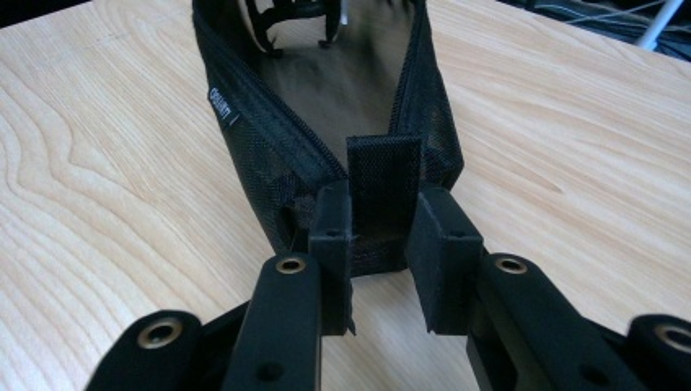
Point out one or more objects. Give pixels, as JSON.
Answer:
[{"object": "pouch", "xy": [326, 123]}]

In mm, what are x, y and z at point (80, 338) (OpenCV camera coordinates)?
(-104, 56, 138)

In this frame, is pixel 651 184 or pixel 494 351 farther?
pixel 651 184

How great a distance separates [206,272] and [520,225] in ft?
0.489

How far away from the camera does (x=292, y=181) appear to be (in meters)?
0.102

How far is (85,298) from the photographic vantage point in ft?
0.486

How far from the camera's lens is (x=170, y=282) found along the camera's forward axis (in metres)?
0.153

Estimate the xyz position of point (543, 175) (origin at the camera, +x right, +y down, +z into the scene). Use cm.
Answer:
(10.9, -1.1, 19.3)

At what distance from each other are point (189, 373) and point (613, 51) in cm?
35.3

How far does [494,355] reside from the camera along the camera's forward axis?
0.068 meters

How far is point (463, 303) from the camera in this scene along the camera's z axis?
0.256 ft

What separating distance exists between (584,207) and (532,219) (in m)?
0.030

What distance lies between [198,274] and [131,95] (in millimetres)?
154

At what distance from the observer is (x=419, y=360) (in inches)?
5.25

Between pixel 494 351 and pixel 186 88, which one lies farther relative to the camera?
pixel 186 88

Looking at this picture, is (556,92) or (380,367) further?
(556,92)

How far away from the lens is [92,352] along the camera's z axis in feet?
0.442

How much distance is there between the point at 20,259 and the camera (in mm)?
159
